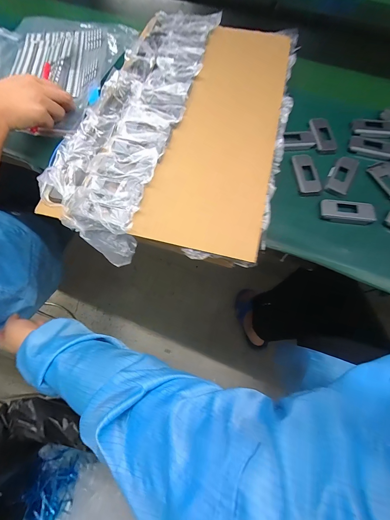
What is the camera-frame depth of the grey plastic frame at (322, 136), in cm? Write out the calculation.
Opposite edges: (316, 118), (328, 153)
Actual size across the view ≈ 6.4 cm
Size in pixels = √((328 − 316)² + (153 − 118)²) = 37 px
Focal length ≈ 250 px
Distance from the camera = focal length × actual size / size in pixels = 250 × 6.4 / 37 = 43.2 cm
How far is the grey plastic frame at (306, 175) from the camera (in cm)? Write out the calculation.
Opposite edges: (301, 154), (311, 194)
Actual size across the view ≈ 6.7 cm
Size in pixels = √((311 − 301)² + (194 − 154)²) = 41 px
Distance from the camera = focal length × actual size / size in pixels = 250 × 6.7 / 41 = 40.9 cm
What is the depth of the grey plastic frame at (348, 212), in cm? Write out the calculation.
Opposite edges: (319, 210), (376, 215)
Actual size across the view ≈ 8.3 cm
Size in pixels = √((376 − 319)² + (215 − 210)²) = 57 px
Distance from the camera = focal length × actual size / size in pixels = 250 × 8.3 / 57 = 36.4 cm
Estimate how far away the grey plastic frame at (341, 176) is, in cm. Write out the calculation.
Opposite edges: (348, 157), (334, 193)
Actual size across the view ≈ 6.3 cm
Size in pixels = √((348 − 334)² + (193 − 157)²) = 39 px
Distance from the camera = focal length × actual size / size in pixels = 250 × 6.3 / 39 = 40.4 cm
